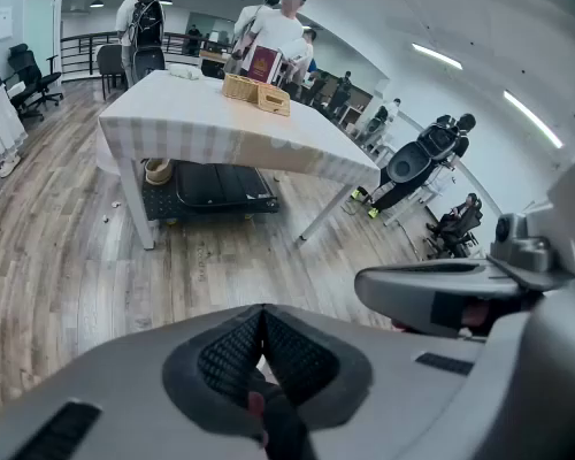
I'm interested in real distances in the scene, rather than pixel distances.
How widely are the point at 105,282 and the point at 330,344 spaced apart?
1.074 meters

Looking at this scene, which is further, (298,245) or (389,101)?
(389,101)

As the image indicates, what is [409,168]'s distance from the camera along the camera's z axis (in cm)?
178.2

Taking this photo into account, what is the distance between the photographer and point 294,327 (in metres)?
0.081

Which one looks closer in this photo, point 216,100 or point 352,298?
point 216,100

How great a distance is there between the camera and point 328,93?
3.210m

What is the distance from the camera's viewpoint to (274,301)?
99.7 cm

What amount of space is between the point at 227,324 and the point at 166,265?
3.171 feet

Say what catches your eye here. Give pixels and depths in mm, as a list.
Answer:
- tissue holder (274,99): 703 mm

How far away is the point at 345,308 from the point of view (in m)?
1.207

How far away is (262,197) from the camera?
118.3 centimetres

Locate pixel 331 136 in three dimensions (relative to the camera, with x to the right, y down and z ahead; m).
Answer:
(0.251, -0.505, 0.871)

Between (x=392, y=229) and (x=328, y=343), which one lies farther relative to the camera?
(x=392, y=229)

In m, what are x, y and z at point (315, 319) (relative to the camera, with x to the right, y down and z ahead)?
(0.016, 0.049, 0.091)

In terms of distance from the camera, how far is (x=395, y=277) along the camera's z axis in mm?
96

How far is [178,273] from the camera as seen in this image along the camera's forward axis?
81.5 cm

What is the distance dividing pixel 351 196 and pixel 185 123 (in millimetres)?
2293

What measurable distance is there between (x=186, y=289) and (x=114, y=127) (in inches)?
31.02
